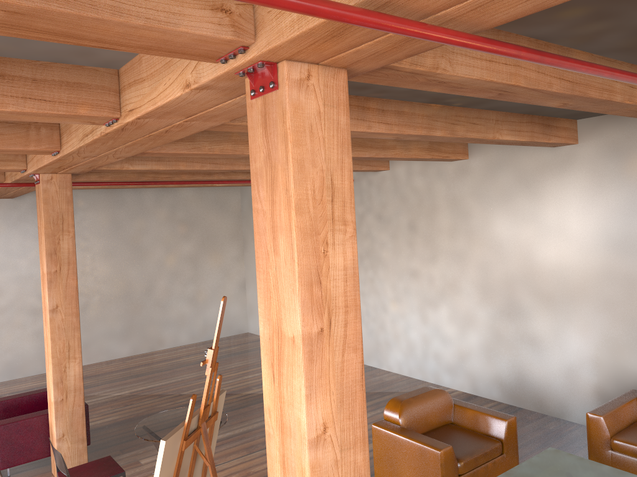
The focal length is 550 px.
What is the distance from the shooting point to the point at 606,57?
134 inches

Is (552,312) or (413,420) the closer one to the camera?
(413,420)

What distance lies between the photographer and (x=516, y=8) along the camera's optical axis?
5.18 ft

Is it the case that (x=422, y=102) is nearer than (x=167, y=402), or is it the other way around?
(x=422, y=102)

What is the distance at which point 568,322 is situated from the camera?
622cm

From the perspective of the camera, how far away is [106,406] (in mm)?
7696

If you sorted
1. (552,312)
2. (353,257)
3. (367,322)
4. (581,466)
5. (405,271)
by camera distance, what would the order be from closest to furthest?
(353,257) → (581,466) → (552,312) → (405,271) → (367,322)

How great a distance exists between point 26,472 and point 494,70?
6005 mm

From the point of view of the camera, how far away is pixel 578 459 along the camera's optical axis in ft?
13.6

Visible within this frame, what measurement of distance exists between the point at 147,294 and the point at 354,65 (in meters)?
9.62

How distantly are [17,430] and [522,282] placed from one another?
19.0 ft

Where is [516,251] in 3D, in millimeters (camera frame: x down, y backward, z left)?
(473, -6712, -2413)

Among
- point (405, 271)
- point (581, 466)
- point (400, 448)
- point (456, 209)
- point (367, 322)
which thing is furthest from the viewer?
point (367, 322)

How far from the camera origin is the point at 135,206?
10723 millimetres

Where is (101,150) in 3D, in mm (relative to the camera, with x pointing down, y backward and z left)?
(-461, -4062, 1603)

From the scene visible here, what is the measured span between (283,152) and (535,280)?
538cm

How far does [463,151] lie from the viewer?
23.4ft

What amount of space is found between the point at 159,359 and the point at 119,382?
137 centimetres

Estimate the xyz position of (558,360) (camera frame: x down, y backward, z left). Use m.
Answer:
(1.70, -6.34, -2.76)

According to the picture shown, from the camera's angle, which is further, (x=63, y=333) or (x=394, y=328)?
(x=394, y=328)

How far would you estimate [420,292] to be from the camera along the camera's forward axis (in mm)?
8003

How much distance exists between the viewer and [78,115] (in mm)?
2951

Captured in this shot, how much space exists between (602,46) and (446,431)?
3628 mm
